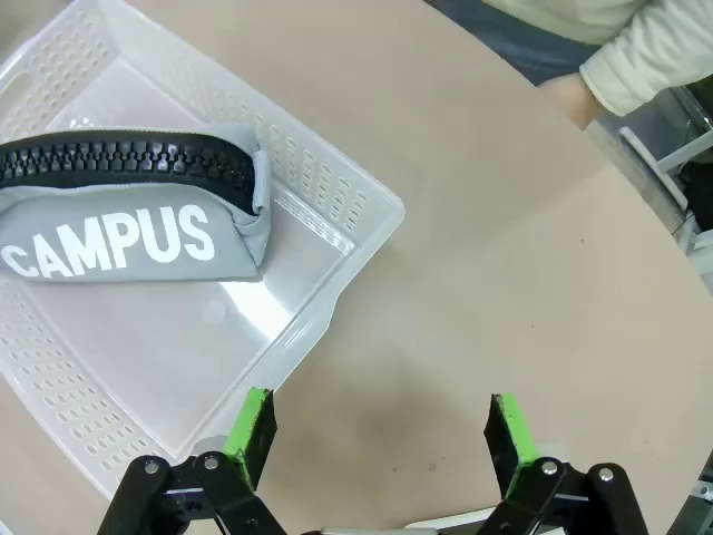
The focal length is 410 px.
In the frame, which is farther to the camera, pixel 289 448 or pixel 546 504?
pixel 289 448

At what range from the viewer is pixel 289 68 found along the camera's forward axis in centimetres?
28.1

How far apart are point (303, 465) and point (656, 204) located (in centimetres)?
138.4

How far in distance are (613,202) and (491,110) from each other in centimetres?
11.5

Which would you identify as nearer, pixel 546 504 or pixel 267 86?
pixel 546 504

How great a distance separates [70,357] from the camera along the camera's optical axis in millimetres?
222

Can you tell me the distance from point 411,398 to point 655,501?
232 mm

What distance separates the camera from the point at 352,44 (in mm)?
283

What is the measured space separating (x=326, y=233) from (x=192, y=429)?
14.6 centimetres

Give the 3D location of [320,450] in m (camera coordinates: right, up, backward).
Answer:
(-0.019, -0.106, -0.238)

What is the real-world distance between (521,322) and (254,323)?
6.59 inches

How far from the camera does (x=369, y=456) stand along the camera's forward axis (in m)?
0.235

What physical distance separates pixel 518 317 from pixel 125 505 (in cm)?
23.7

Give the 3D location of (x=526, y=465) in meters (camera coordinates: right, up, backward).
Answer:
(0.047, -0.049, -0.094)

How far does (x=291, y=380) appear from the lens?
24.5cm

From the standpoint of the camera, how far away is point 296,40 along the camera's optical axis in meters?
0.285

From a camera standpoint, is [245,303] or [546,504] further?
[245,303]

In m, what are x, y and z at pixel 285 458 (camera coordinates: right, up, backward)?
(-0.041, -0.113, -0.238)

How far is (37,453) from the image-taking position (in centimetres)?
24.1

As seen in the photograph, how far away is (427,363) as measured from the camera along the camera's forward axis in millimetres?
244

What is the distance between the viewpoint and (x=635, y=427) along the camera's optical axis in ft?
0.762
